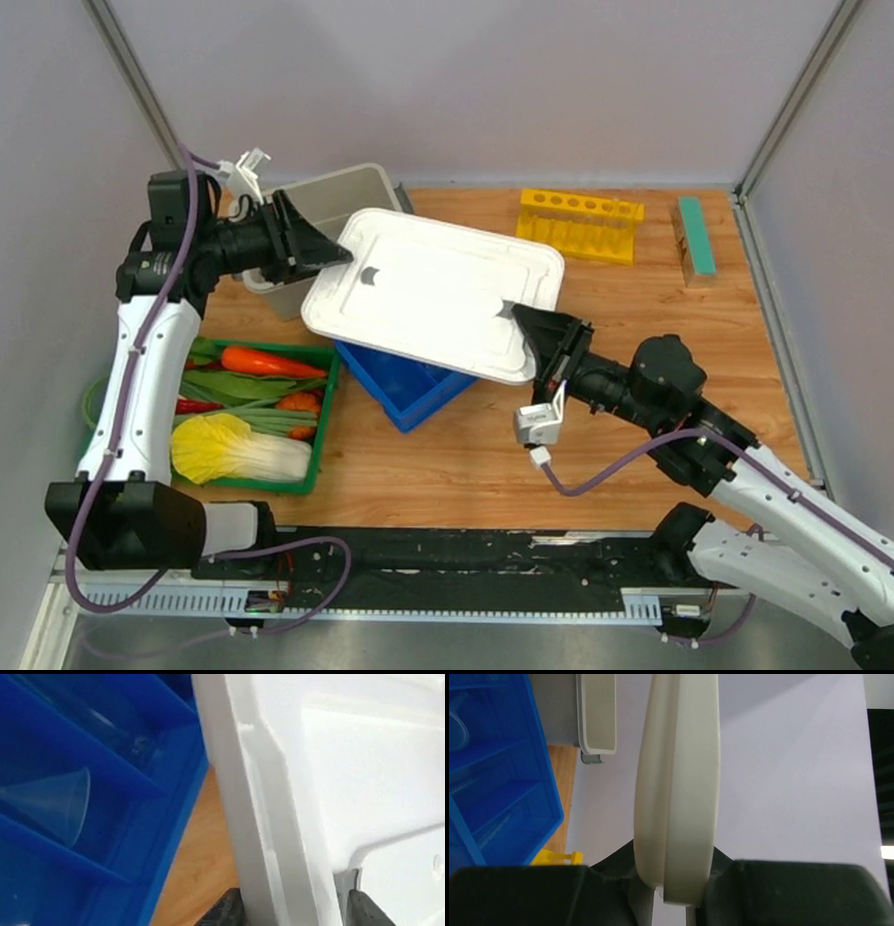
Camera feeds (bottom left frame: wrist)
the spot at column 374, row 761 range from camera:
21 cm
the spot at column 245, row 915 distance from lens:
13 cm
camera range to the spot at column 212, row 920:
11 cm
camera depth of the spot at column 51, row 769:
44 cm
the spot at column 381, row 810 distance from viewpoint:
21 cm
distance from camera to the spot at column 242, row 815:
13 cm
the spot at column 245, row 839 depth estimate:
13 cm
